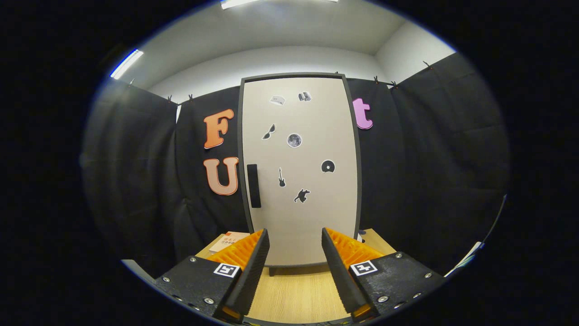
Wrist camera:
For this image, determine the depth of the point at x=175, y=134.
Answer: 96.1 centimeters
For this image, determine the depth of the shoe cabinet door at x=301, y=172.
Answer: 44.5 centimeters
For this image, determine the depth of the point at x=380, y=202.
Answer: 92.1 centimeters
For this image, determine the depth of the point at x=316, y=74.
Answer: 43.6 centimeters
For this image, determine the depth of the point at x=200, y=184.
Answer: 95.8 centimeters
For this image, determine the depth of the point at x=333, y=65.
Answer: 98.2 centimeters
